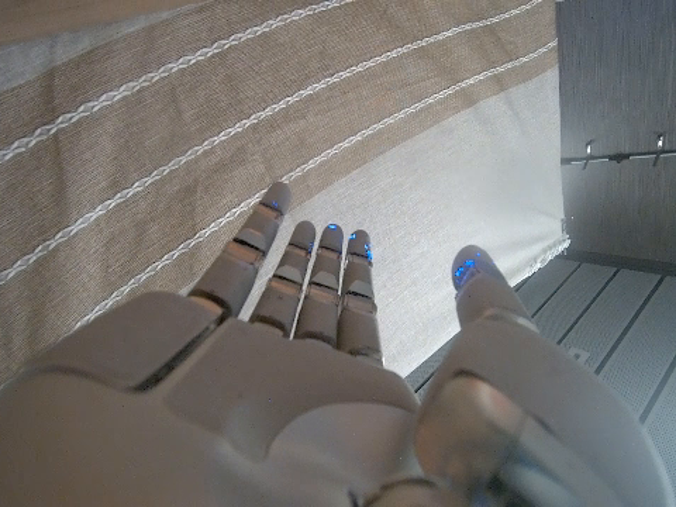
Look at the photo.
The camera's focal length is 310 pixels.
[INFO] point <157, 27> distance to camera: 18.3 in
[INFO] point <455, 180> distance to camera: 30.2 in
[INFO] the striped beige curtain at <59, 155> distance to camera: 17.0 in
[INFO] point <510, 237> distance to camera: 35.5 in
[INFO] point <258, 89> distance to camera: 21.2 in
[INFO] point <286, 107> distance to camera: 22.1 in
